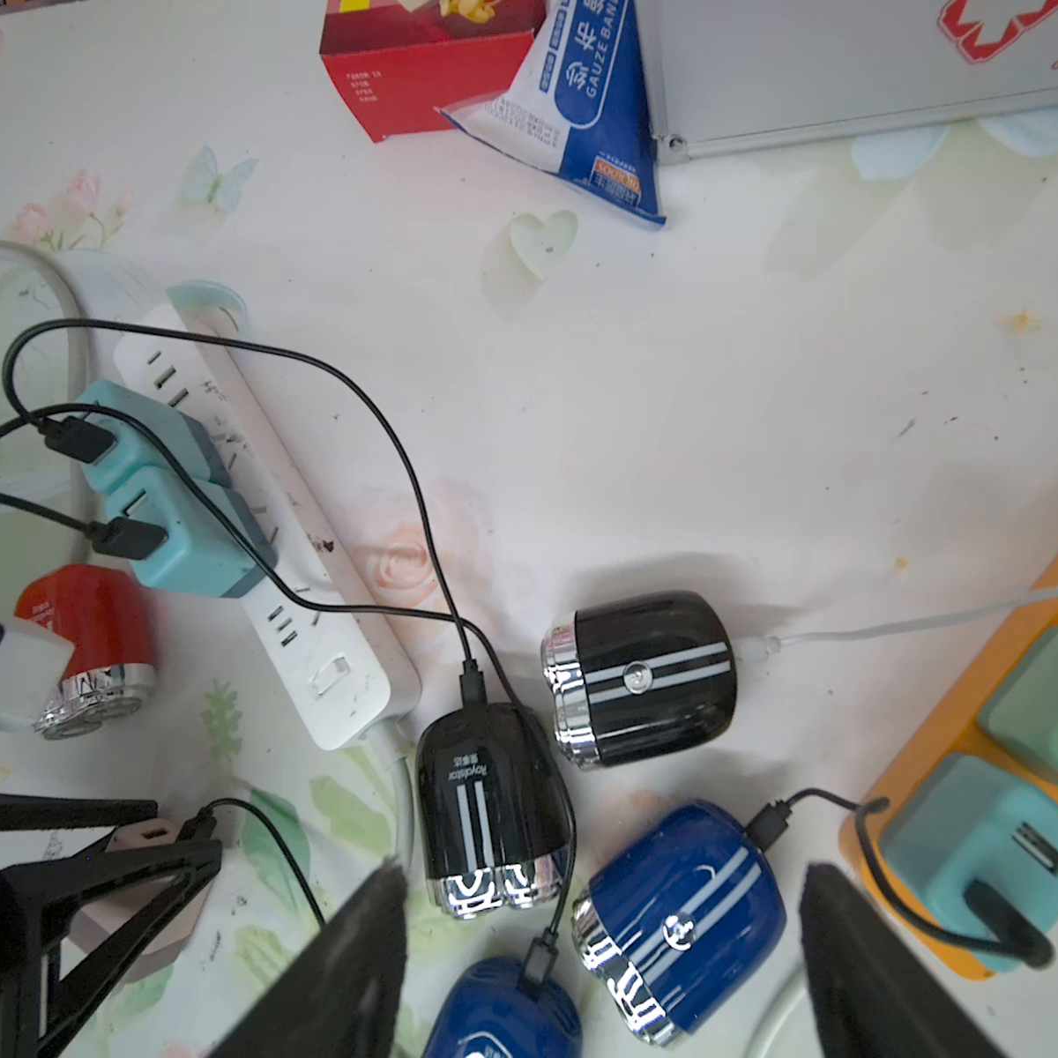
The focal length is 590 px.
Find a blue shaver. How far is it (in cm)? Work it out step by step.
Location: (688, 906)
Edge pixels: (604, 983), (765, 858)
Size in pixels = sqrt((765 - 604)^2 + (983 - 858)^2) = 204 px
Actual size ≈ 6.8 cm
Distance from the camera = focal length * actual size / size in pixels = 590 * 6.8 / 204 = 19.7 cm
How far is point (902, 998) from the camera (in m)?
0.066
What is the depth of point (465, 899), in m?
0.215
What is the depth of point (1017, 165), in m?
0.245
